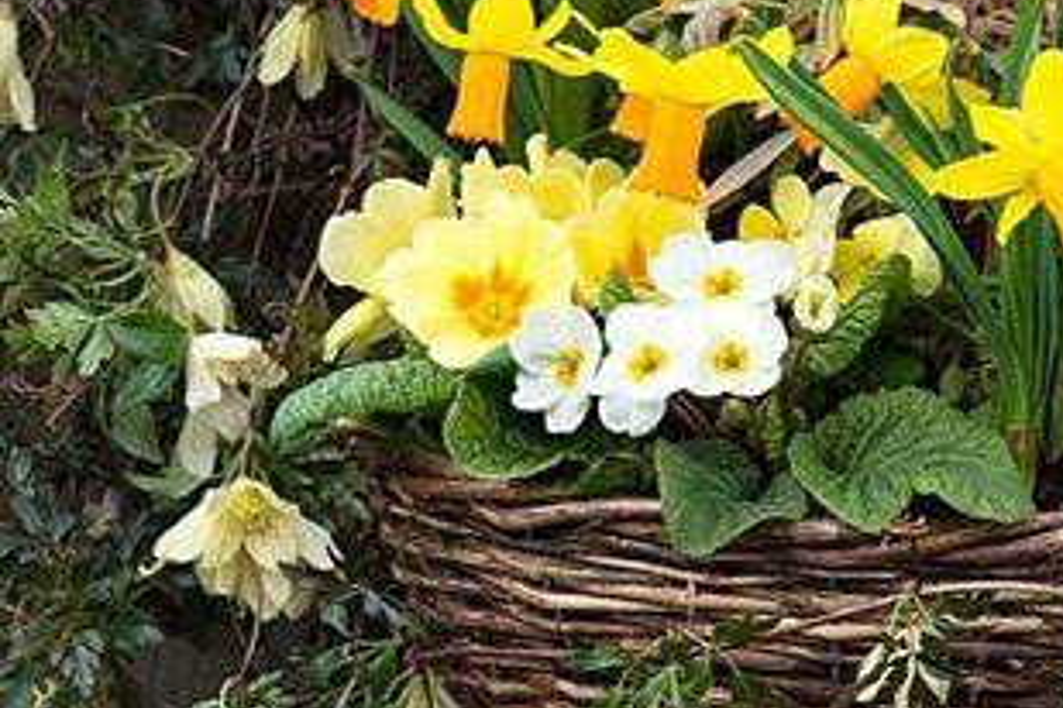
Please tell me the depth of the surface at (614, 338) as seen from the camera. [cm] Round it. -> 173 cm
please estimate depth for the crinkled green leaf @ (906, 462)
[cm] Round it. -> 174 cm
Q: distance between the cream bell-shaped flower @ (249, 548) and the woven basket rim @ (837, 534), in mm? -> 236 mm
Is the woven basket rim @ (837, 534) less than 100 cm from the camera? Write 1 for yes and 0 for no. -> 0
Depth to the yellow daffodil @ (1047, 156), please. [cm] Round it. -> 168 cm
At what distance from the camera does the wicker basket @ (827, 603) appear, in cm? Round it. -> 174 cm
